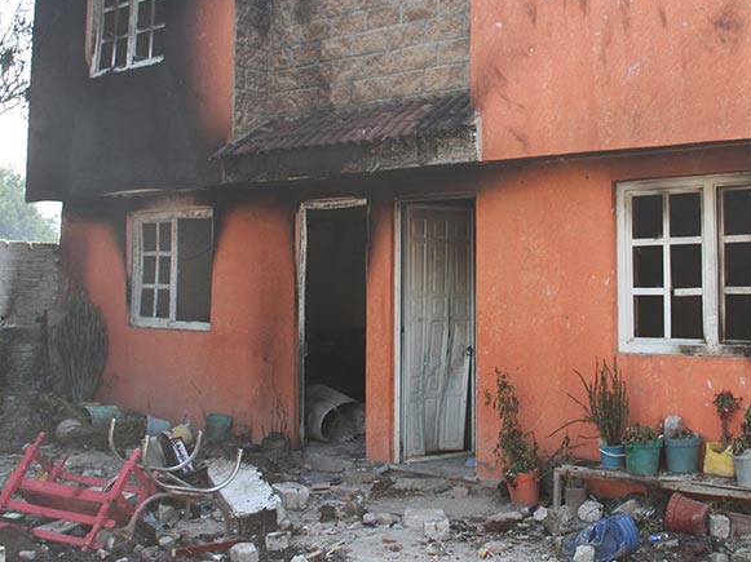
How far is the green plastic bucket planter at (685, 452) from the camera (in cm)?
702.7
